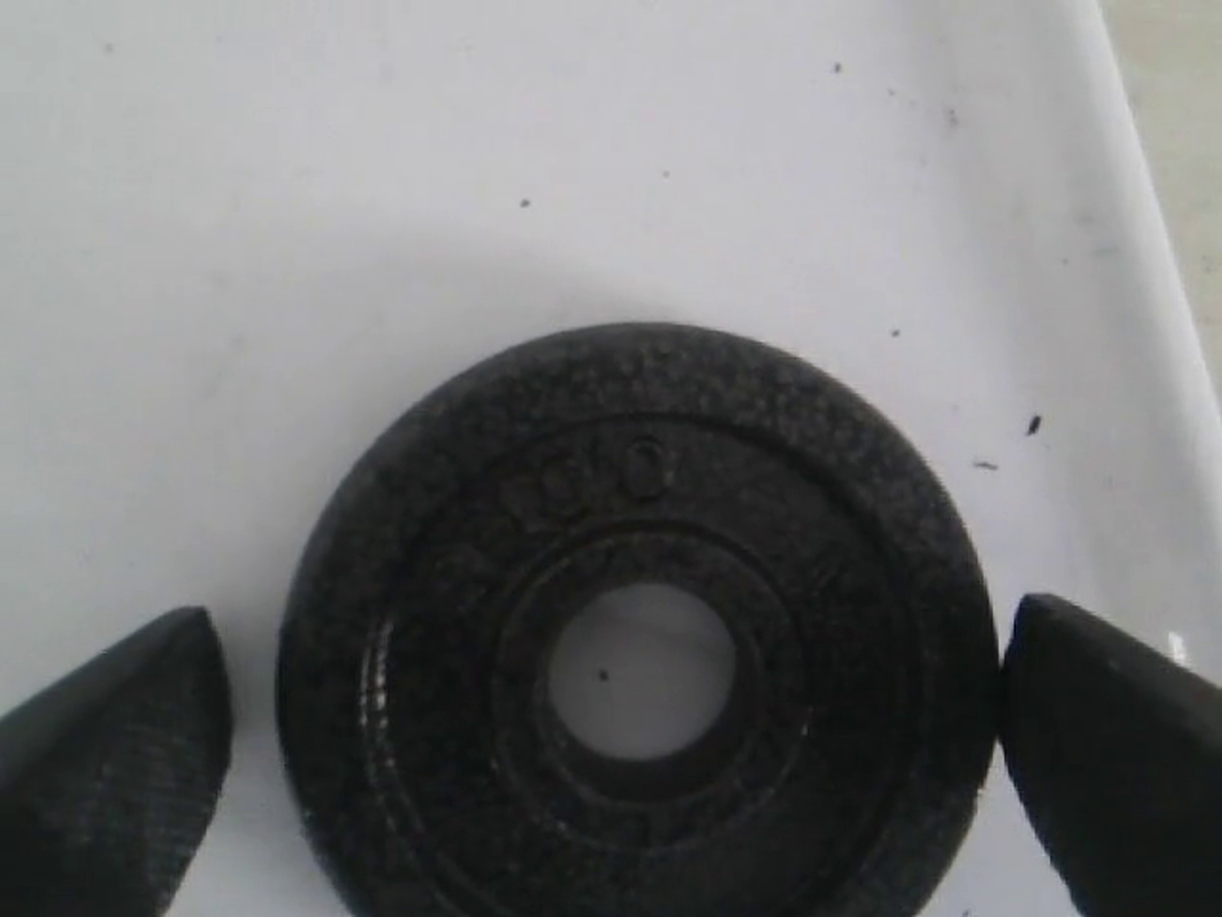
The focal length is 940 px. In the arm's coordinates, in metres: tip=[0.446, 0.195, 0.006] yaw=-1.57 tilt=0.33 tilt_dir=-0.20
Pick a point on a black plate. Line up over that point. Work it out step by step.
Black plate: at (631, 467)
Where the gripper would land: (616, 665)
Error right in the image ≈ 0.000 m
Error up in the image ≈ 0.028 m
Image right, in the arm's axes = (cos(yaw), sin(yaw)) = (cos(-1.57), sin(-1.57)) = (0.001, -1.000)
Image up, in the arm's axes = (-sin(yaw), cos(yaw)) = (1.000, 0.001)
Move = error right × image right + error up × image up = 0.000 × (0.001, -1.000) + 0.028 × (1.000, 0.001) = (0.028, 0.000) m
New position = tip + move = (0.446, 0.195) + (0.028, 0.000) = (0.474, 0.195) m
Distance to move = √(0.028² + 0.000²) = 0.028 m
Lined up to begin with (within 0.02 m)? 0.028 ≥ 0.02, so no
